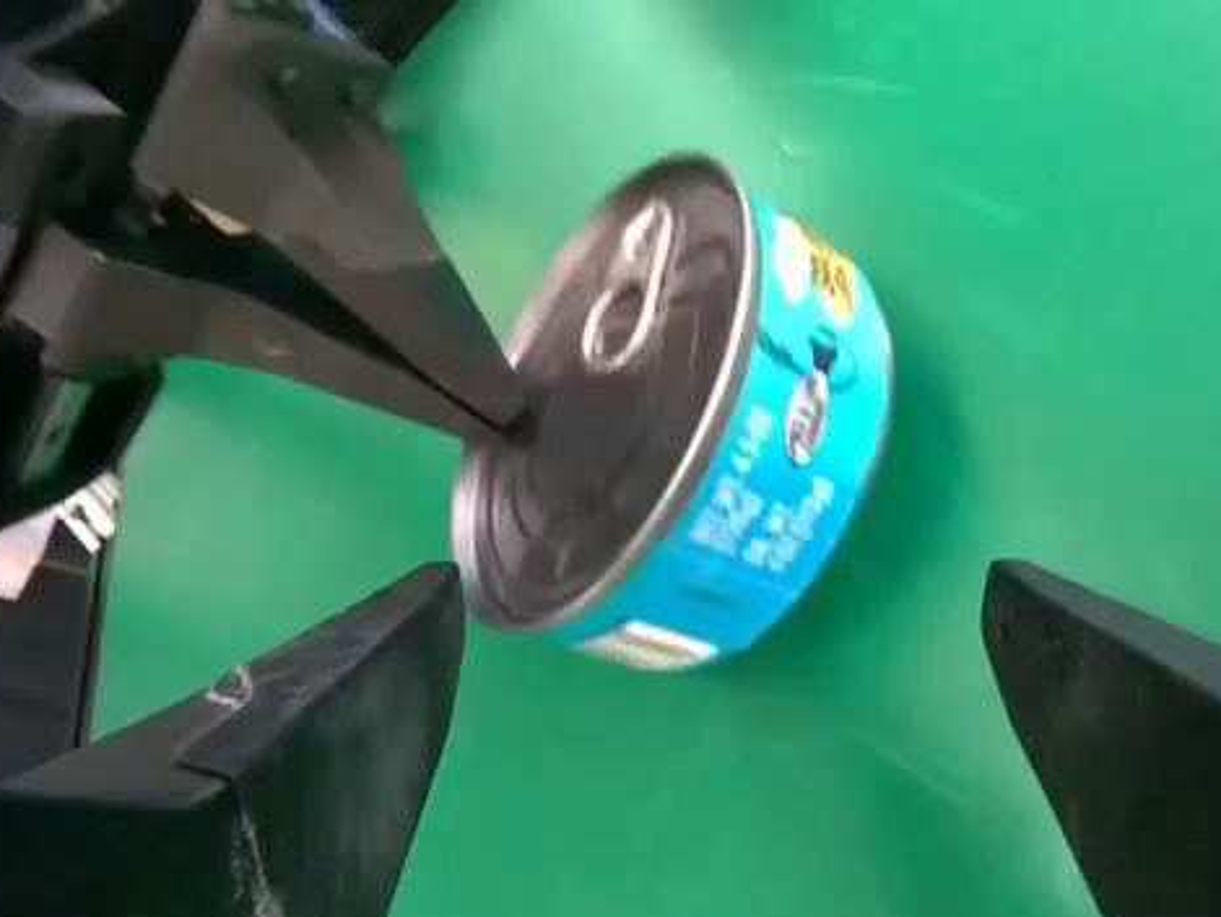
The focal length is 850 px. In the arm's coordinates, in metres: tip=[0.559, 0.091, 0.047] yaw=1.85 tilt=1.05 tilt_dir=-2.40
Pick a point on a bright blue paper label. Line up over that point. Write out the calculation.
Bright blue paper label: at (772, 474)
Going straight down, the gripper lands at: (888, 678)
Gap right in the picture: about 0.000 m
Gap up in the picture: about 0.023 m
Picture right, in the arm's axes = (cos(yaw), sin(yaw)) = (cos(1.85), sin(1.85)) = (-0.276, 0.961)
Picture up, in the arm's axes = (-sin(yaw), cos(yaw)) = (-0.961, -0.276)
Move = gap right * picture right + gap up * picture up = 0.000 * (-0.276, 0.961) + 0.023 * (-0.961, -0.276) = (-0.022, -0.006) m
Target = tip + move = (0.559, 0.091) + (-0.022, -0.006) = (0.537, 0.085) m
Distance to move = sqrt((-0.022)^2 + (-0.006)^2) = 0.023 m
Already lined up (within 0.02 m)? 0.023 >= 0.02, so no
